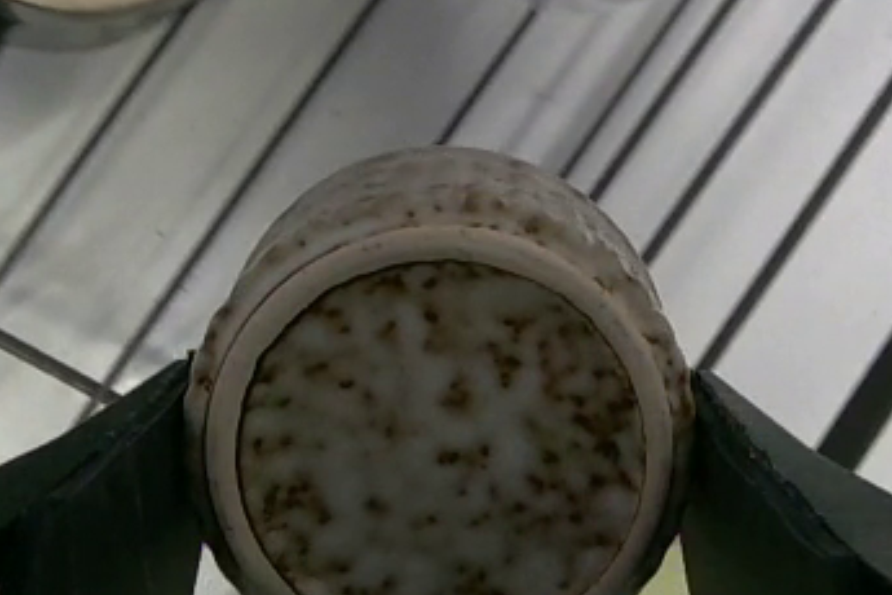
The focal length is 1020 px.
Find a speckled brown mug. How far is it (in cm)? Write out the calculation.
Location: (438, 391)
Endpoints: (203, 496), (674, 339)
Size in pixels = sqrt((674 - 203)^2 + (496 - 339)^2) = 496 px
Actual size: about 6.0 cm
Depth = focal length * actual size / size in pixels = 1020 * 6.0 / 496 = 12.3 cm
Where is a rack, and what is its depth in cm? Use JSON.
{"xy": [652, 78], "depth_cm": 27.5}
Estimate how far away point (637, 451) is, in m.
0.122
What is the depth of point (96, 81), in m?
0.223
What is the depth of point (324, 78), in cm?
24.1
